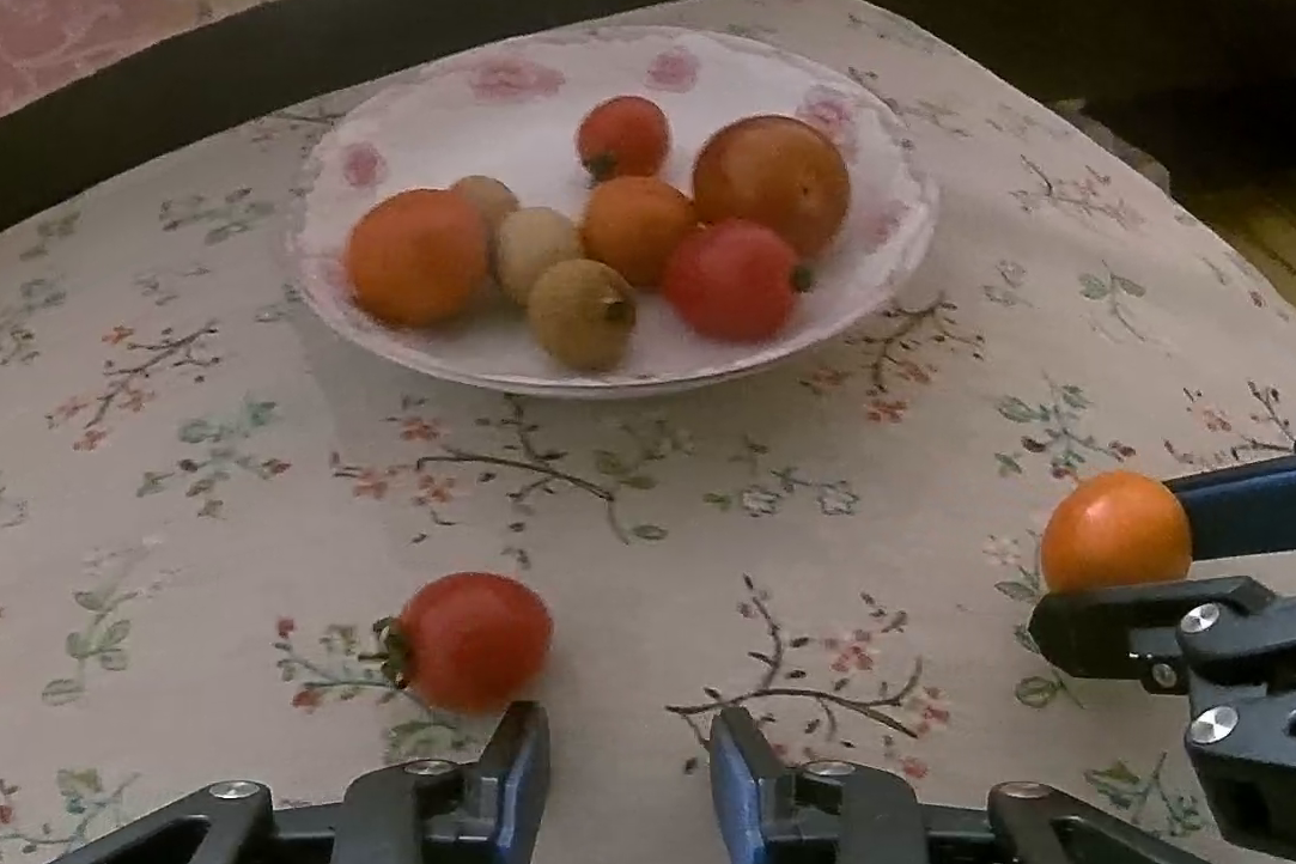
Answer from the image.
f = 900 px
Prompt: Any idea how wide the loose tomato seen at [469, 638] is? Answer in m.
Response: about 0.029m

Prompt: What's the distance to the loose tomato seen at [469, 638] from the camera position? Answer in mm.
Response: about 160mm

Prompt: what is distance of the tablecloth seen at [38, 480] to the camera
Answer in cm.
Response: about 21.3cm

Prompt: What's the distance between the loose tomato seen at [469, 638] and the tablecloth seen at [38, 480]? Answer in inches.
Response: about 6.0in

